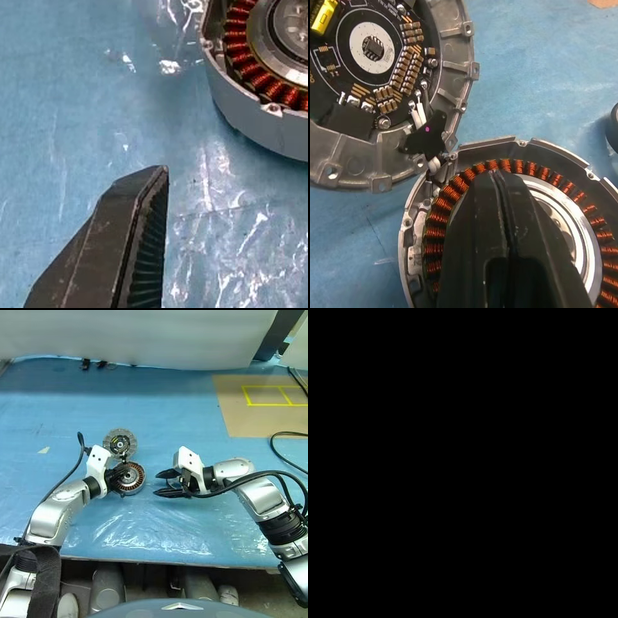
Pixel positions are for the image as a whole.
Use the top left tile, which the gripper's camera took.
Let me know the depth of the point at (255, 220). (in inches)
6.3 inches.
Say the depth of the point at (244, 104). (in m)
0.149 metres.
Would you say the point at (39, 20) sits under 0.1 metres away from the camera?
No.
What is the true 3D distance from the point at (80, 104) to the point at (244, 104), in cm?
7.9 centimetres.
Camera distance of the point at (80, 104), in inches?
8.0 inches.
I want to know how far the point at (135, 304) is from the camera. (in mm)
69 millimetres.
